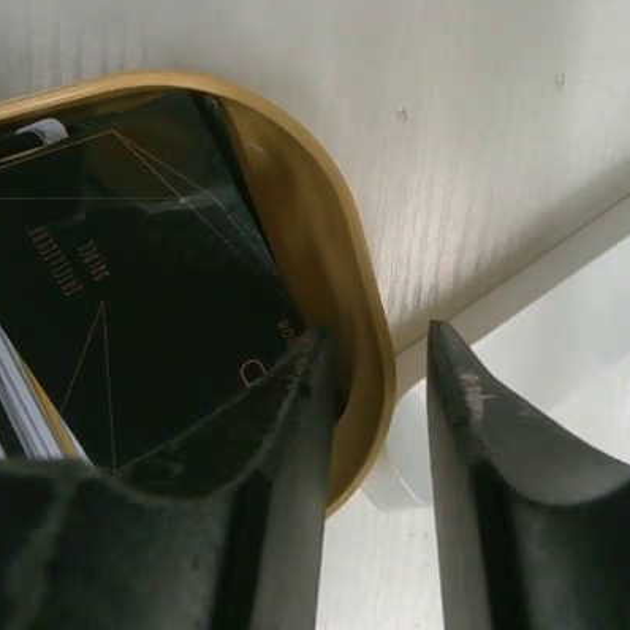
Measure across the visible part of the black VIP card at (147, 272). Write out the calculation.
Real size ≈ 5.3 cm
Edges: (13, 340), (252, 220)
Apparent size = √((252 - 13)² + (340 - 220)²) = 267 px
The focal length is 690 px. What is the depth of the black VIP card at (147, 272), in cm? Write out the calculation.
Distance = focal length · real size / apparent size = 690 · 5.3 / 267 = 13.7 cm
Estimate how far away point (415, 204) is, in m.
0.180
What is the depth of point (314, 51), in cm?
16.7
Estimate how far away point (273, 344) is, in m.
0.157
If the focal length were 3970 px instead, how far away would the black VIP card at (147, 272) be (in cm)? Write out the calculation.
Distance = focal length · real size / apparent size = 3970 · 5.3 / 267 = 78.8 cm
